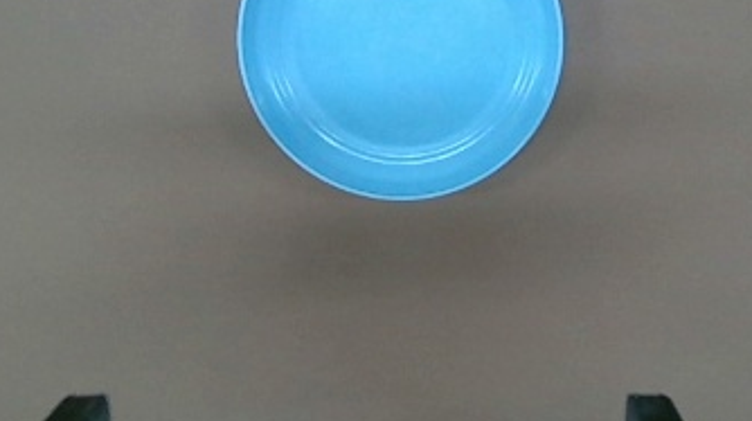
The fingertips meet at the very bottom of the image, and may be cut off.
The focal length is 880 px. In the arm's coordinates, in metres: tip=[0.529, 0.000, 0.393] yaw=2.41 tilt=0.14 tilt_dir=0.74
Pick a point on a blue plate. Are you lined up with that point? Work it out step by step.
Blue plate: pixel (401, 23)
Where the gripper would land: (416, 45)
Error right in the image ≈ -0.008 m
Error up in the image ≈ 0.014 m
Image right, in the arm's axes = (cos(yaw), sin(yaw)) = (cos(2.41), sin(2.41)) = (-0.744, 0.668)
Image up, in the arm's axes = (-sin(yaw), cos(yaw)) = (-0.668, -0.744)
Move = error right × image right + error up × image up = -0.008 × (-0.744, 0.668) + 0.014 × (-0.668, -0.744) = (-0.003, -0.016) m
New position = tip + move = (0.529, 0.000) + (-0.003, -0.016) = (0.526, -0.016) m
Length of the move = √((-0.003)² + (-0.016)²) = 0.016 m
Lined up (within 0.02 m)? 0.016 < 0.02, so yes
